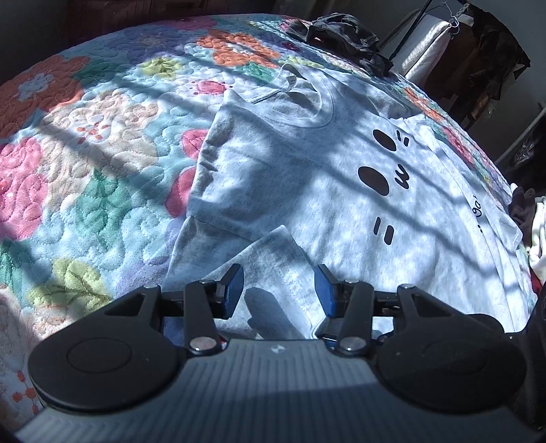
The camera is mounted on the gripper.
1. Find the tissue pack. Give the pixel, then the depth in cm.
no tissue pack in this image
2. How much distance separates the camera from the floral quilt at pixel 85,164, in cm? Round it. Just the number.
19
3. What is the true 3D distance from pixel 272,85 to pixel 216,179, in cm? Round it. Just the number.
21
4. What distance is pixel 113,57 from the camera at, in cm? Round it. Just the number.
28
